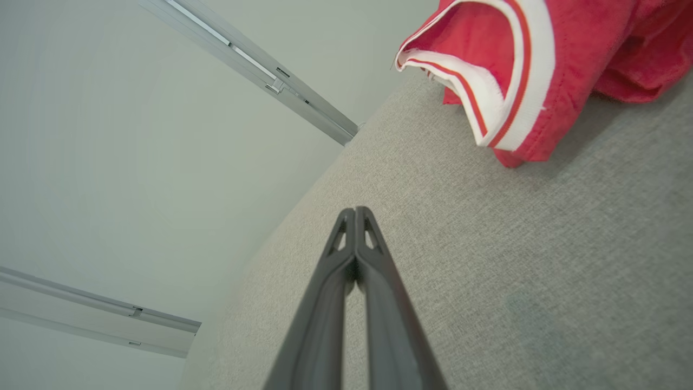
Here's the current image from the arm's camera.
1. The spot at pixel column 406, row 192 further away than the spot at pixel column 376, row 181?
Nope.
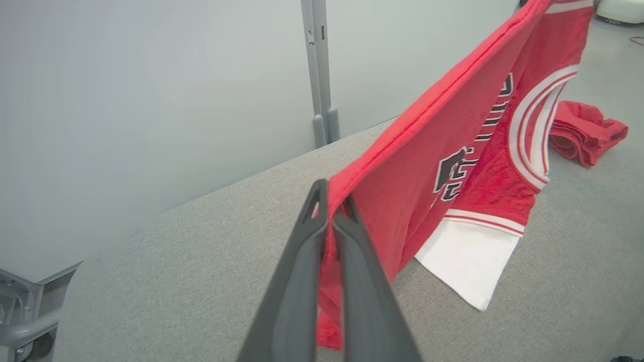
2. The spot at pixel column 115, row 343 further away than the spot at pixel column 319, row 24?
Nope.
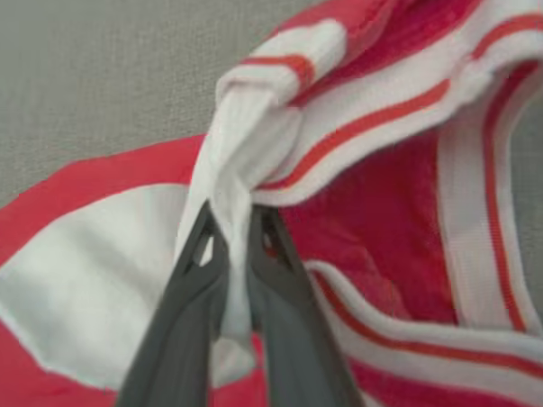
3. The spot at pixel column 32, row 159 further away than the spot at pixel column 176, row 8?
Yep.
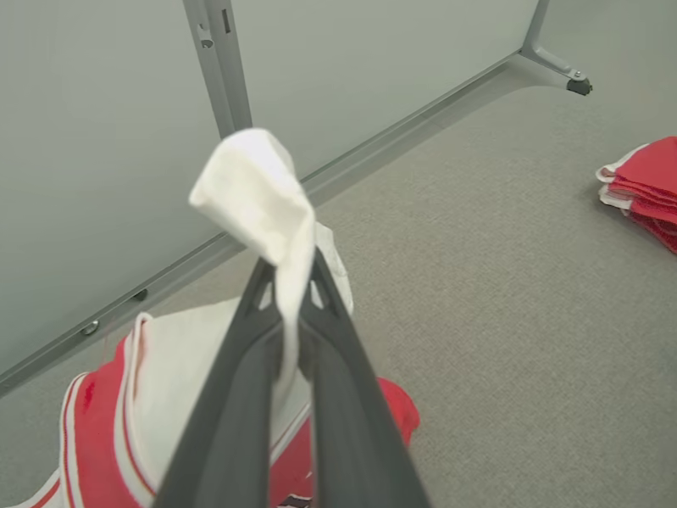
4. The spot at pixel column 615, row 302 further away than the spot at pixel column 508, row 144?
Nope.
